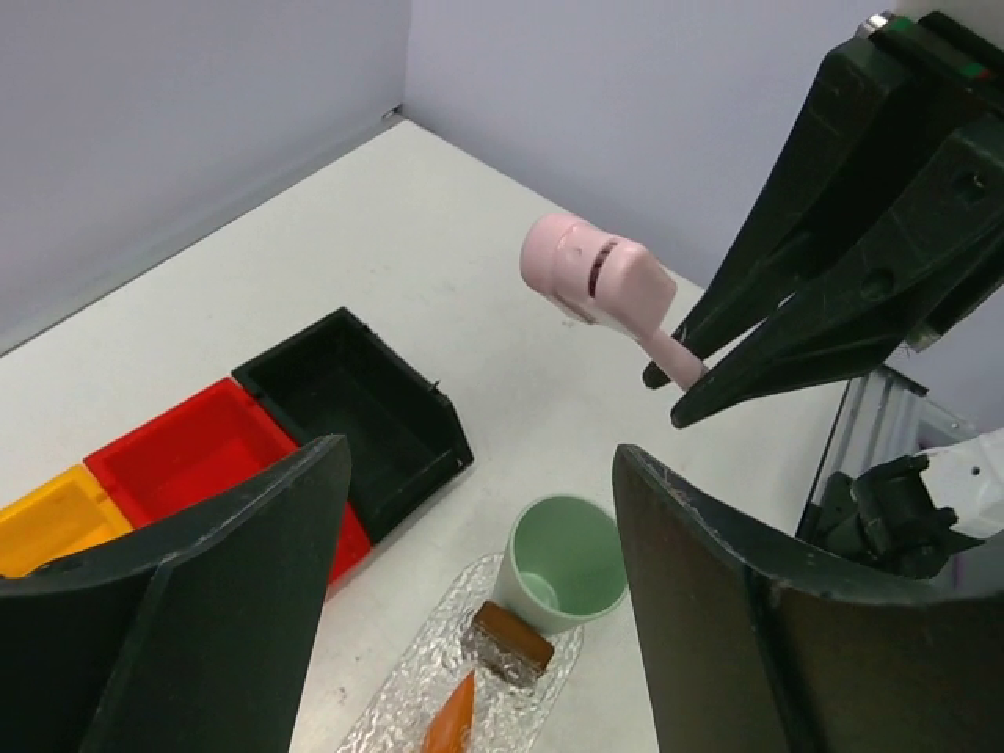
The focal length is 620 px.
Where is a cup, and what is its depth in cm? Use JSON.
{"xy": [562, 576], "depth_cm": 51.2}
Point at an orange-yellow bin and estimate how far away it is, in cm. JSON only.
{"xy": [68, 516], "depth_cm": 44.4}
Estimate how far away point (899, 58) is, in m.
0.162
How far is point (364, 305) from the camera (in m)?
0.678
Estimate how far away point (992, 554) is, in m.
0.642
